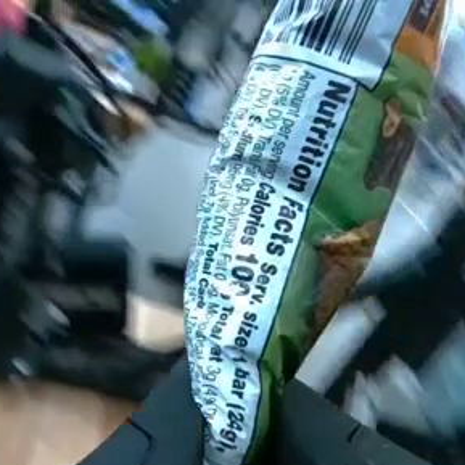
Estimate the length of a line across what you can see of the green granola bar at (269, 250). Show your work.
True size ~ 2.8 cm
Opposite edges: (198, 222), (354, 284)
Size in pixels = sqrt((354 - 198)**2 + (284 - 222)**2) = 168 px
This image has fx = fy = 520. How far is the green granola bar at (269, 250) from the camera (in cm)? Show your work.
Distance from the camera = focal length * true size / size in pixels = 520 * 2.8 / 168 = 8.7 cm
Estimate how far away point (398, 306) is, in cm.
46.9
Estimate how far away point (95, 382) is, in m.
0.497
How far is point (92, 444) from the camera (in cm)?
45.1
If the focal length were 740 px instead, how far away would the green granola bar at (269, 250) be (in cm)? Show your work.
Distance from the camera = focal length * true size / size in pixels = 740 * 2.8 / 168 = 12.3 cm
